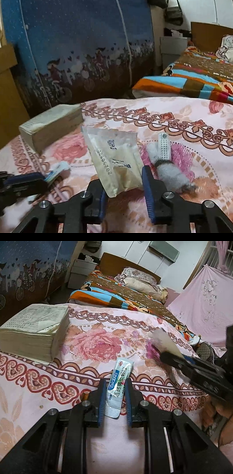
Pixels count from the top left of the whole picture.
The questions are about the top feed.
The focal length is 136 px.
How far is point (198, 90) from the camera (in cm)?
42.9
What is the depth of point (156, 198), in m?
0.077
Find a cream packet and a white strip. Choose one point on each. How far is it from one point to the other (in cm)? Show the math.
Cream packet: pixel (115, 154), depth ≈ 10.6 cm
White strip: pixel (164, 147), depth ≈ 12.8 cm
Difference across the image ≈ 4.6 cm
Depth difference = 12.8 - 10.6 = 2.2 cm
Total distance = sqrt(difference across the image^2 + depth difference^2) = sqrt(4.6^2 + 2.2^2) = 5.1 cm
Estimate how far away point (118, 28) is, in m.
0.829
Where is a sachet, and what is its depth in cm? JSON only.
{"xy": [57, 170], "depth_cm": 14.9}
